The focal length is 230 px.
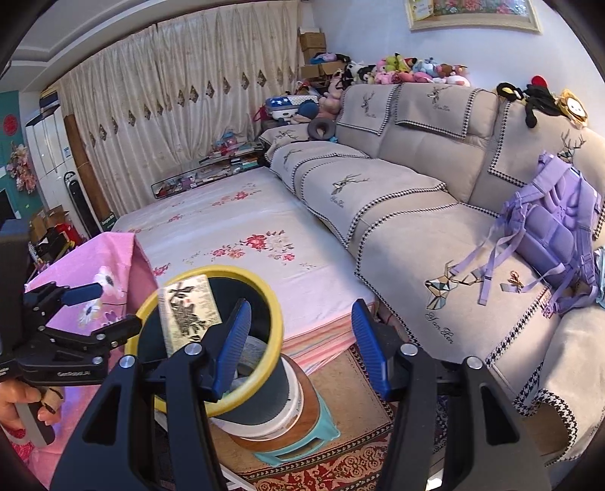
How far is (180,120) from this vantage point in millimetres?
2057

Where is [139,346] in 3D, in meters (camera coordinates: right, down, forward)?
(-0.224, 0.138, 0.243)

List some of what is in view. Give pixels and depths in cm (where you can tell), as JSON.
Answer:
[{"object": "beige sofa", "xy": [416, 196], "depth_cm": 83.4}, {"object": "bin", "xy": [265, 298], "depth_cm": 28.3}, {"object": "purple backpack", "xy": [556, 230]}, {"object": "floral-sheeted bed", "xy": [235, 227], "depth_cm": 135.7}, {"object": "carton", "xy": [189, 314], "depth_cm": 26.8}, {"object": "patterned rug", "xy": [340, 461]}]

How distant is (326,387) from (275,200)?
47.67 inches

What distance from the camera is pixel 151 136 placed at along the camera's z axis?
2017mm

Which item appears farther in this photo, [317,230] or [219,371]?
[317,230]

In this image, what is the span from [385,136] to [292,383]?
55.80 inches

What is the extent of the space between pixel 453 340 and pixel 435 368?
1.678 ft

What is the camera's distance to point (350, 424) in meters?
0.604

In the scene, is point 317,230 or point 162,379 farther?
point 317,230

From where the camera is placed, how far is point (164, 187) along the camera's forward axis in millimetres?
2127

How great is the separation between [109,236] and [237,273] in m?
0.330

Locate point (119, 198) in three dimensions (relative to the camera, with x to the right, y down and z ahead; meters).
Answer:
(-2.173, -0.578, 2.125)

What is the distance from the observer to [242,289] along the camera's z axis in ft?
1.065

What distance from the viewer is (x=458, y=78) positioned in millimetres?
783

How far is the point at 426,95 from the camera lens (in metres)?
0.915

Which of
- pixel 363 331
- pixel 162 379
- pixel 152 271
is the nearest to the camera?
pixel 162 379

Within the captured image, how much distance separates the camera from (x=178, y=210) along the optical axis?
5.709 ft
